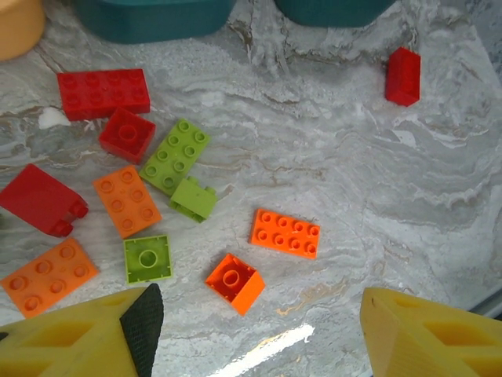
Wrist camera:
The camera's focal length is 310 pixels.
[request] If the image were spun a whole turn in its own plane, would the orange brick near (52, 275) lie to the left or right of the lime green lego near (182, 147)?
[reply] Left
[request] Which side of the orange brick near (52, 275) do I put my fingers on to slide it closer to the gripper, right or left, in the camera view?
[reply] Left
[request] Dragging a cursor across the photo from the left edge to the right edge, which would it pass first, the red lego near (35, 196) or the lime green lego near (182, 147)?
[reply] The red lego
[request] Would the red lego near (35, 196) appear on the right or left if this photo were shown mirrored?
[reply] Right
